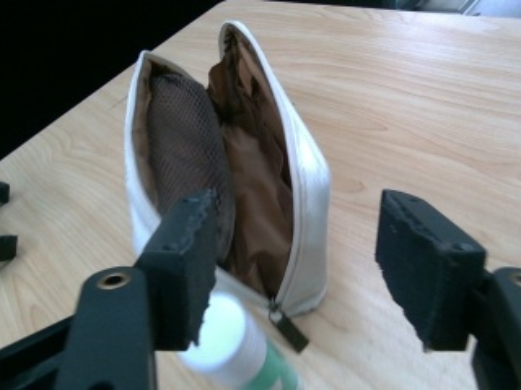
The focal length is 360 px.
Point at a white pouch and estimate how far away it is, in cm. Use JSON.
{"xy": [253, 158], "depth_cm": 29.3}
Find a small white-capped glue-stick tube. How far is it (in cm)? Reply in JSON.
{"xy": [236, 356], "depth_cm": 11.5}
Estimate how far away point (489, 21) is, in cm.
34.6
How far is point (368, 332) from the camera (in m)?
0.196
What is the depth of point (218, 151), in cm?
24.5
